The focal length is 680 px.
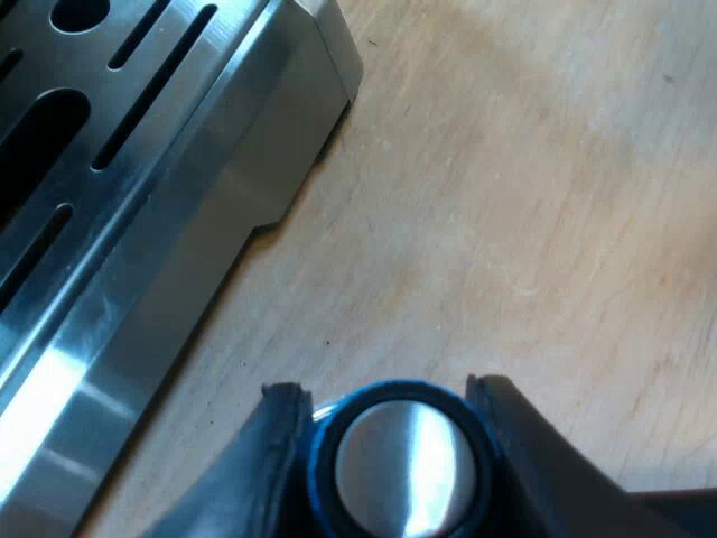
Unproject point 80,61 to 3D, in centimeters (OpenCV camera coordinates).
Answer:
(-8.6, -6.7, 20.4)

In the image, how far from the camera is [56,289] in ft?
0.563

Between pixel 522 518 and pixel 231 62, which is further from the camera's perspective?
pixel 231 62

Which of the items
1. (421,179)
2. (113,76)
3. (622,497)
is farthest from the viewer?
(421,179)

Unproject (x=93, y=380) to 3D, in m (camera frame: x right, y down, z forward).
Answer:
(-0.068, 0.023, 0.169)

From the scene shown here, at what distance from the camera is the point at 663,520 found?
0.074 metres

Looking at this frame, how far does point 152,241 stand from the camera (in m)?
0.181

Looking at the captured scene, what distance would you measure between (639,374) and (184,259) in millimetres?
143

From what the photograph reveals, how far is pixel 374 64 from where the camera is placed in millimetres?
274

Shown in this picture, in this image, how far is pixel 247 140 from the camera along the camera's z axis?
0.655ft

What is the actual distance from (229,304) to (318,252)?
1.40 inches

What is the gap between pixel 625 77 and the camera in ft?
0.872

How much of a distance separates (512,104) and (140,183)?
14.7cm

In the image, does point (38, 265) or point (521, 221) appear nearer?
point (38, 265)

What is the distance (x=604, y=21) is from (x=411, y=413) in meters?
0.242

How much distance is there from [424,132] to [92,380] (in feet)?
0.494

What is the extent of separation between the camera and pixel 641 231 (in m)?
0.236

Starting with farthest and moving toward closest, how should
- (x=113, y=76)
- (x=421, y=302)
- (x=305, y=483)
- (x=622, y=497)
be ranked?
(x=421, y=302)
(x=113, y=76)
(x=305, y=483)
(x=622, y=497)

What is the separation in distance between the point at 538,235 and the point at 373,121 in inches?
3.04

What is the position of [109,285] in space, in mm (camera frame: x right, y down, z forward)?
(-66, 0, 174)

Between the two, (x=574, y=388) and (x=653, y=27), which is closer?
(x=574, y=388)

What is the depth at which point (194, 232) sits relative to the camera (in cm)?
18.9

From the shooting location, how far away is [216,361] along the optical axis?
0.727 feet
